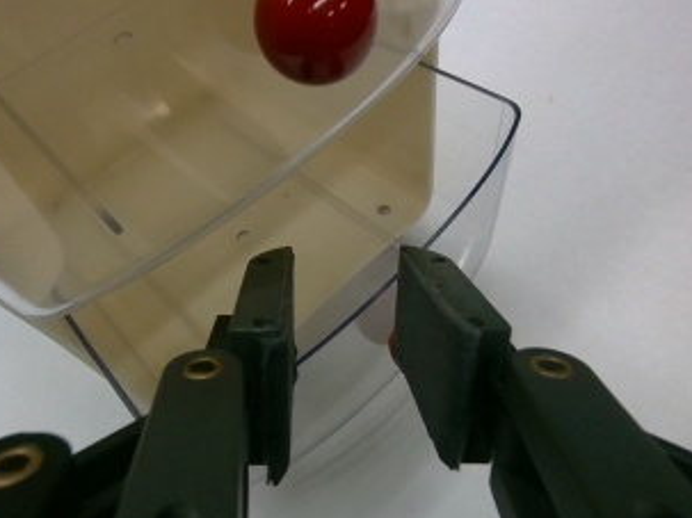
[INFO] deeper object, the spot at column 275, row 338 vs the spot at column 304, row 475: The spot at column 304, row 475.
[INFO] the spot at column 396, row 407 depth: 18 cm.
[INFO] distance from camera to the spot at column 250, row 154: 23 cm.
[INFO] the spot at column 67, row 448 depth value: 6 cm.
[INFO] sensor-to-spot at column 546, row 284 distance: 20 cm.
